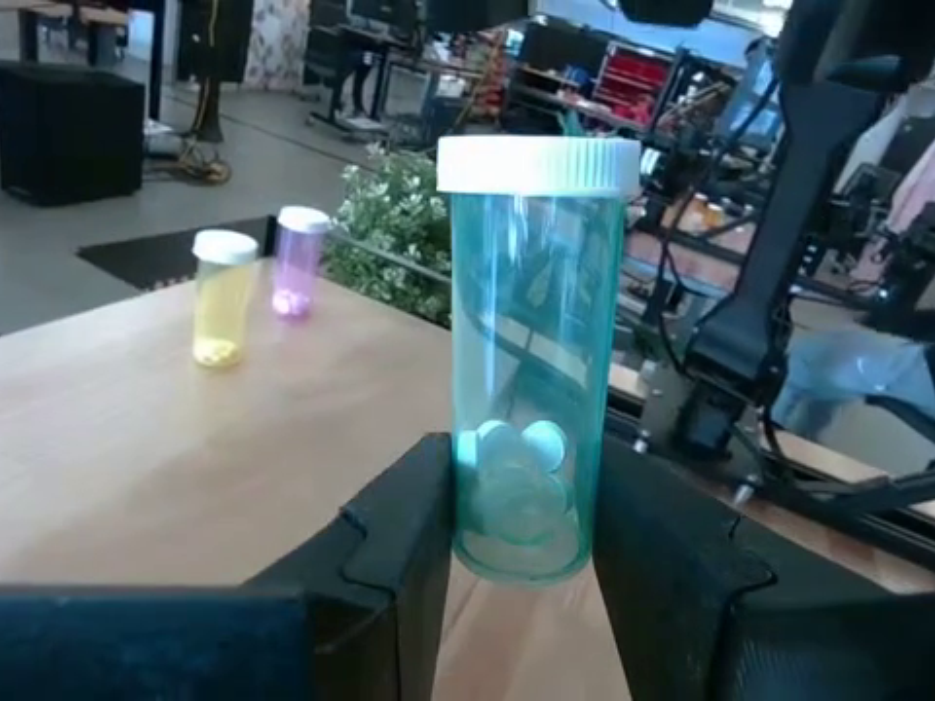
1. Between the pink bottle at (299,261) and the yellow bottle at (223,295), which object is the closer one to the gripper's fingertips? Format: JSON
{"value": "yellow bottle"}
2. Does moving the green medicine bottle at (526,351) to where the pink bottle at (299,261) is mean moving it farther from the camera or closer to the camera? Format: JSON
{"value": "farther"}
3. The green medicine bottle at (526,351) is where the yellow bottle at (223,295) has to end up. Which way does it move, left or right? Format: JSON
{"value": "right"}
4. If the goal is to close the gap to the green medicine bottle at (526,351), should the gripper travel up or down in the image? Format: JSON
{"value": "up"}
